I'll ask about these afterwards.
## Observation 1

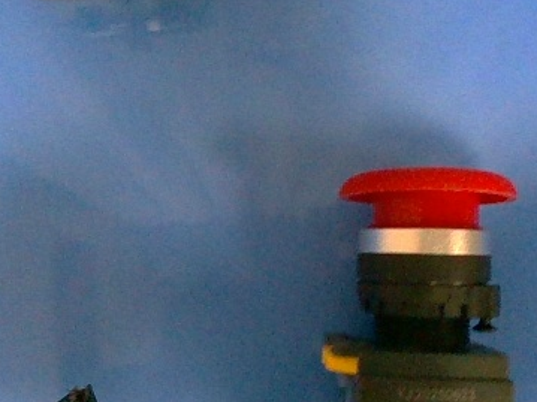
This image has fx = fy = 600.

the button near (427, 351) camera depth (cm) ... 12.0
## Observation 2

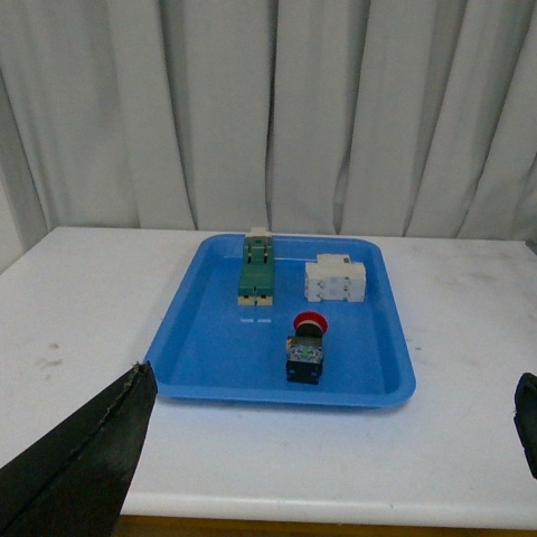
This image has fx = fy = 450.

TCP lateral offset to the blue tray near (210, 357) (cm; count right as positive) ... -9.1
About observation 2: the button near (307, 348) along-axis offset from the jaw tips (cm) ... 27.8
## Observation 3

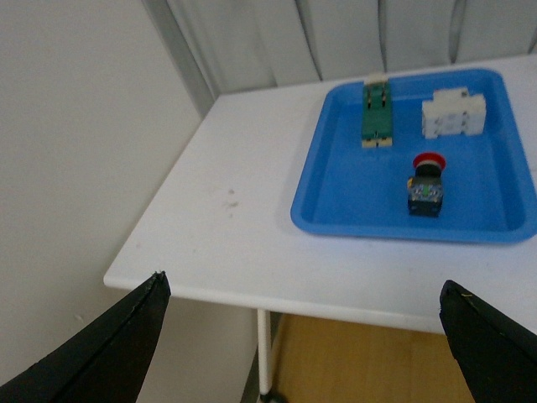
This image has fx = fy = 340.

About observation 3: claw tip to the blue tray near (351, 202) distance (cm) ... 35.8
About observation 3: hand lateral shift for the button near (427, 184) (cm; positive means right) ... 17.6
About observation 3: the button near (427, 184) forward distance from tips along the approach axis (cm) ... 26.9
